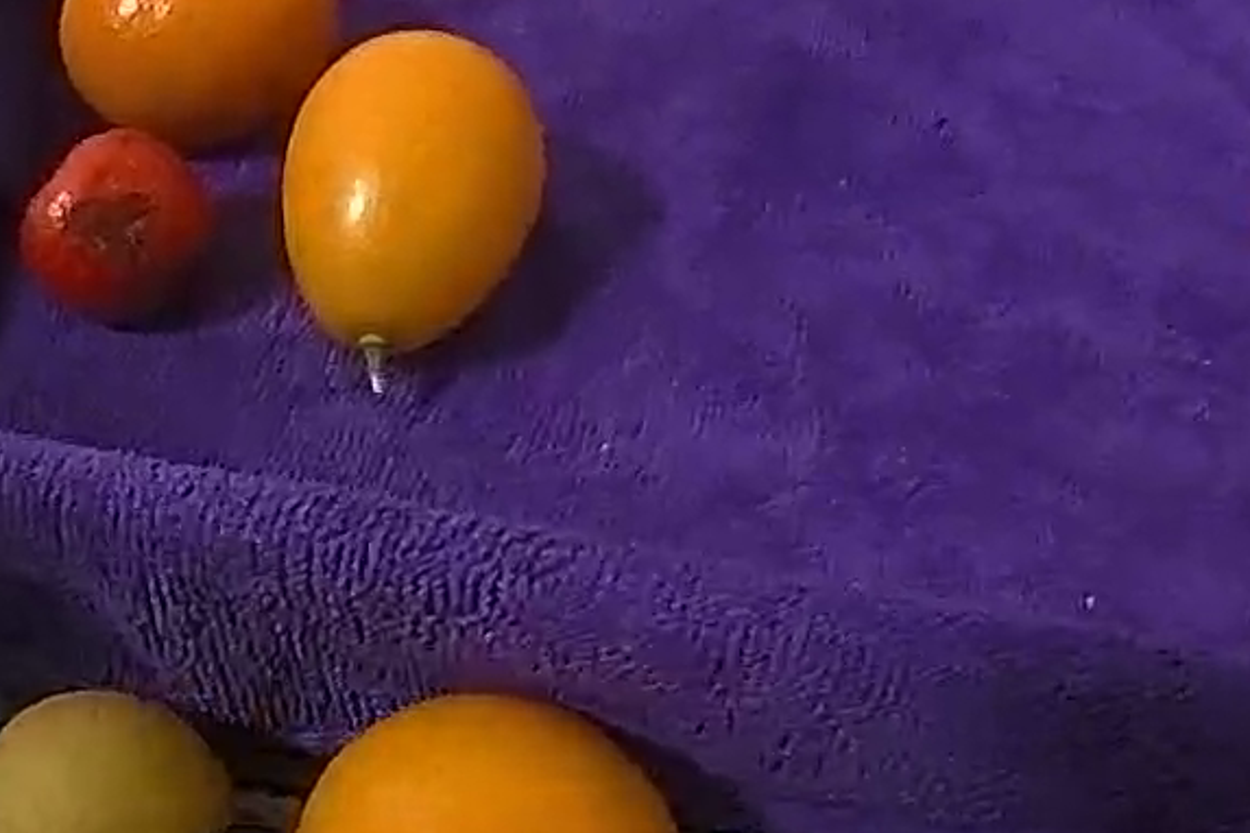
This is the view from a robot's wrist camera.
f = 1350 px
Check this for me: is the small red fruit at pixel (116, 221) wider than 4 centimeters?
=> No
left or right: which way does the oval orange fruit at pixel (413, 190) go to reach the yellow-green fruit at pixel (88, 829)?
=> left
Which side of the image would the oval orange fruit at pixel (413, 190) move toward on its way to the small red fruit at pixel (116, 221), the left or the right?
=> left
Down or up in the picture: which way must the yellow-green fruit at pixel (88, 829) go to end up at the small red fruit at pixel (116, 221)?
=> up
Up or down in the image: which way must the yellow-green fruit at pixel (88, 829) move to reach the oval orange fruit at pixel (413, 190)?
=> up
